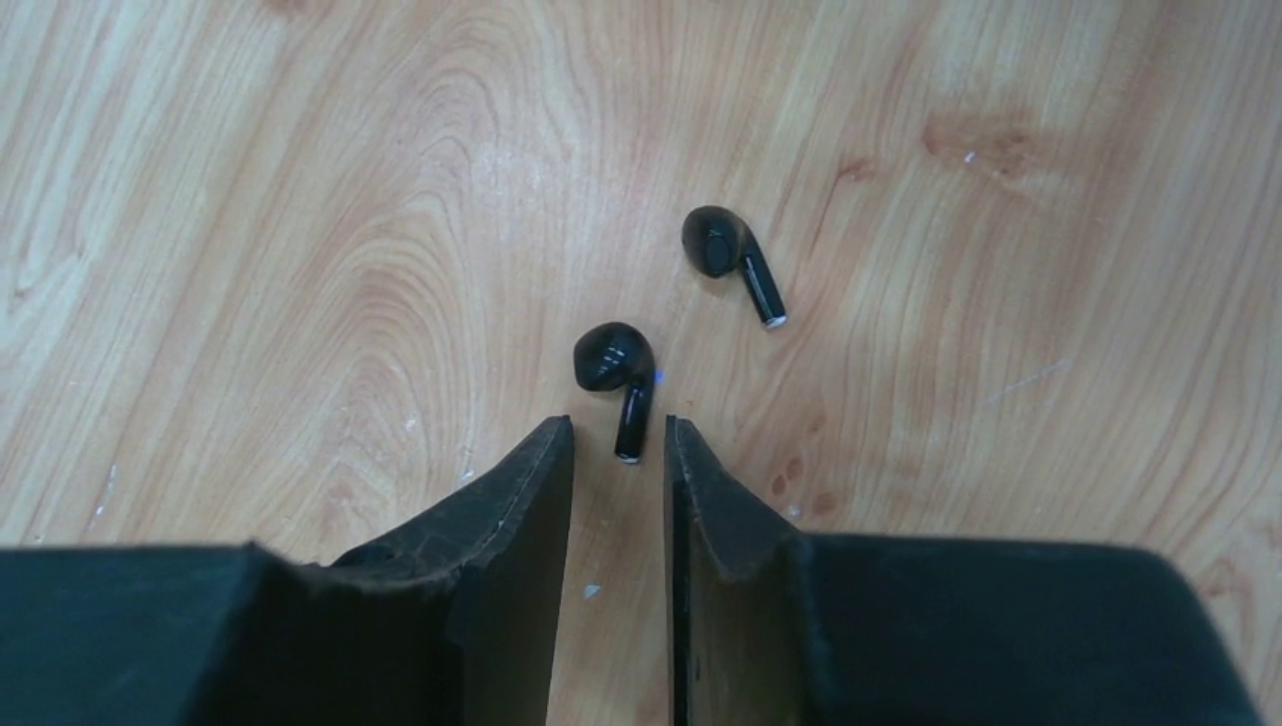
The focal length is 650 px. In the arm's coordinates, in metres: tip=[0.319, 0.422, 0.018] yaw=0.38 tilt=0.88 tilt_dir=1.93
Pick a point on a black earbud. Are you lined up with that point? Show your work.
Black earbud: pixel (718, 241)
Spot straight below the gripper: (608, 436)
Offset right in the image ≈ 0.023 m
Offset up in the image ≈ 0.042 m
Image right, in the arm's axes = (cos(yaw), sin(yaw)) = (cos(0.38), sin(0.38)) = (0.929, 0.371)
Image up, in the arm's axes = (-sin(yaw), cos(yaw)) = (-0.371, 0.929)
Move = offset right × image right + offset up × image up = 0.023 × (0.929, 0.371) + 0.042 × (-0.371, 0.929) = (0.006, 0.048) m
Goal = tip + move = (0.319, 0.422) + (0.006, 0.048) = (0.325, 0.470) m
Distance to move = √(0.006² + 0.048²) = 0.048 m
Lined up (within 0.02 m)? 0.048 ≥ 0.02, so no
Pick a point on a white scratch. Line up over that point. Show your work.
White scratch: pixel (1062, 363)
Spot straight below the gripper: (608, 436)
Offset right in the image ≈ 0.105 m
Offset up in the image ≈ 0.016 m
Image right, in the arm's axes = (cos(yaw), sin(yaw)) = (cos(0.38), sin(0.38)) = (0.929, 0.371)
Image up, in the arm's axes = (-sin(yaw), cos(yaw)) = (-0.371, 0.929)
Move = offset right × image right + offset up × image up = 0.105 × (0.929, 0.371) + 0.016 × (-0.371, 0.929) = (0.092, 0.054) m
Goal = tip + move = (0.319, 0.422) + (0.092, 0.054) = (0.411, 0.476) m
Distance to move = √(0.092² + 0.054²) = 0.107 m
Lined up before the move (within 0.02 m)? 0.107 ≥ 0.02, so no
